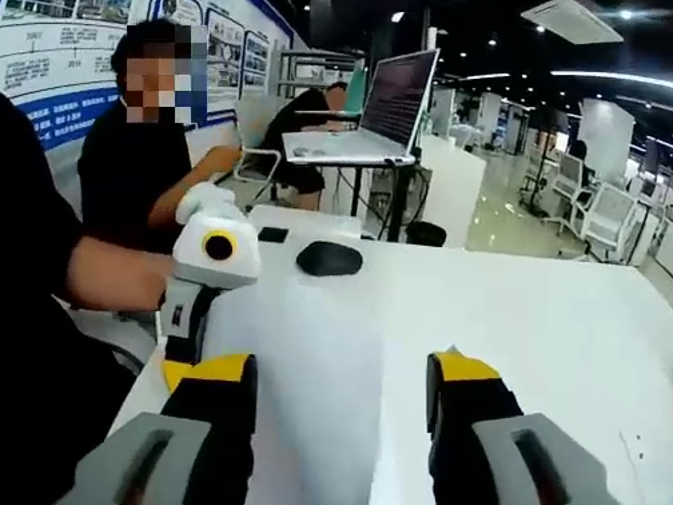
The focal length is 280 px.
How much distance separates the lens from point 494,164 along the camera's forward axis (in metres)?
4.492

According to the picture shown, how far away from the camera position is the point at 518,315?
0.366 meters

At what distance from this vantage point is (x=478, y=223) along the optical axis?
9.238 ft

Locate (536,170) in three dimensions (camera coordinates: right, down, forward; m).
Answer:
(3.155, -1.229, 3.477)

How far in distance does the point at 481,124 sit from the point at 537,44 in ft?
6.906

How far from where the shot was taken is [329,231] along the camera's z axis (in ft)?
1.784

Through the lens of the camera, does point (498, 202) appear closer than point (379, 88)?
No

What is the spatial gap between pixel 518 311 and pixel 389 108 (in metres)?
0.547

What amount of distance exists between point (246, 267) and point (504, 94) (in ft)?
20.238

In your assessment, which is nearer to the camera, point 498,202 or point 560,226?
point 560,226

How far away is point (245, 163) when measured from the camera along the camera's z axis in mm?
1948

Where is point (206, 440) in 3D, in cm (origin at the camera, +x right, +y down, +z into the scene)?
(-3.2, 4.8, 5.3)

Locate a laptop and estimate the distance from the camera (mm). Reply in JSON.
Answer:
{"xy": [386, 106], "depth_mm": 643}

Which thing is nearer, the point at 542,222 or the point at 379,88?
the point at 379,88

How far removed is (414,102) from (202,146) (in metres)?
2.398

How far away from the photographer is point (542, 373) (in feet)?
0.878

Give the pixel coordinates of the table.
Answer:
(580, 333)

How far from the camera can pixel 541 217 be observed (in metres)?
3.182

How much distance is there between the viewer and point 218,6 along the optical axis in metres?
1.706

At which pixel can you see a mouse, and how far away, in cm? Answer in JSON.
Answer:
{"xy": [330, 258], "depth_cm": 43.9}
